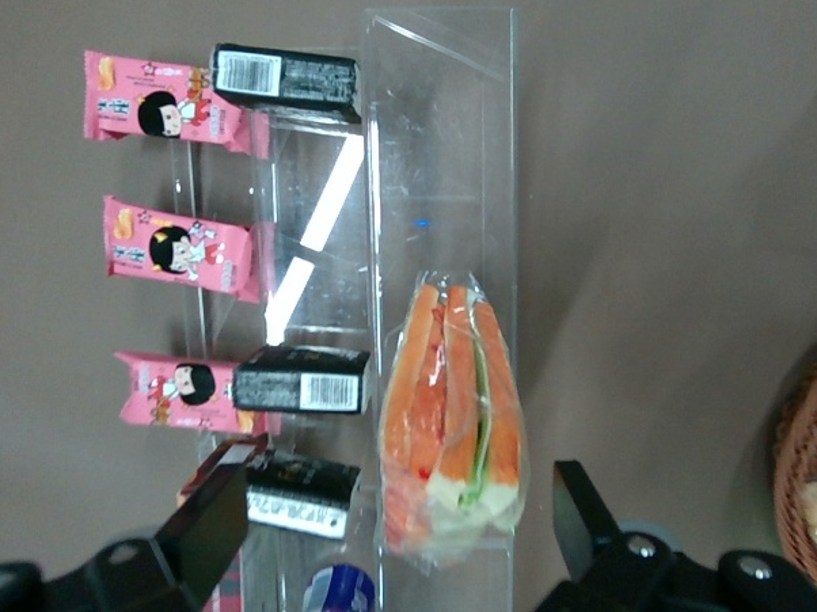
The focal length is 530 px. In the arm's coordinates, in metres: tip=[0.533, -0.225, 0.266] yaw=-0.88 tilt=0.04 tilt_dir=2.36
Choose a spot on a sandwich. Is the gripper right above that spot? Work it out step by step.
Sandwich: pixel (453, 415)
Where the gripper would land: (415, 420)
Gap right in the image ≈ 0.015 m
Gap up in the image ≈ 0.002 m
Image right, in the arm's axes = (cos(yaw), sin(yaw)) = (cos(-0.88), sin(-0.88)) = (0.637, -0.771)
Image up, in the arm's axes = (-sin(yaw), cos(yaw)) = (0.771, 0.637)
Move = gap right · image right + gap up · image up = 0.015 · (0.637, -0.771) + 0.002 · (0.771, 0.637) = (0.011, -0.010) m
Target = tip + move = (0.533, -0.225) + (0.011, -0.010) = (0.544, -0.235) m
Length of the move = √(0.011² + (-0.010)²) = 0.015 m
Lined up (within 0.02 m)? 0.015 < 0.02, so yes
